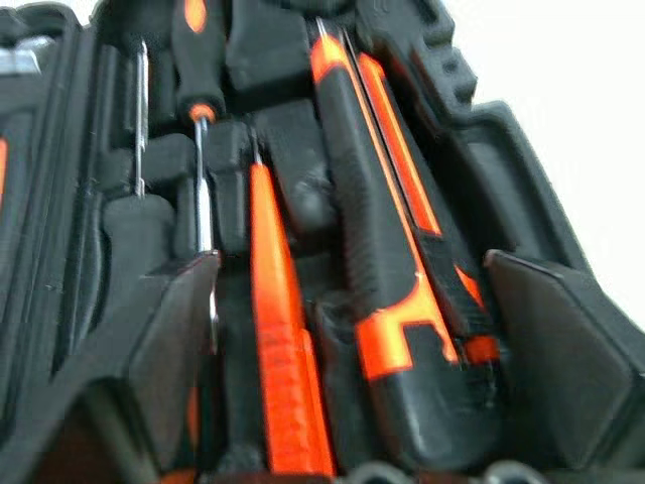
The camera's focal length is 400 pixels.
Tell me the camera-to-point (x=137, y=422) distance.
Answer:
approx. 2.5 inches
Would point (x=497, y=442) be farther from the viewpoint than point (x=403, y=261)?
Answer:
no
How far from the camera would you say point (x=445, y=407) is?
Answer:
approx. 3.0 inches
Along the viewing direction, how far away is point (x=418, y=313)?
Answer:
approx. 3.5 inches
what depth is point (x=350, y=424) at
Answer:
approx. 3.5 inches
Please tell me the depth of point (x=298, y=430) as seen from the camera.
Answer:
approx. 3.6 inches
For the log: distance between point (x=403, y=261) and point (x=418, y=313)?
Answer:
approx. 0.5 inches
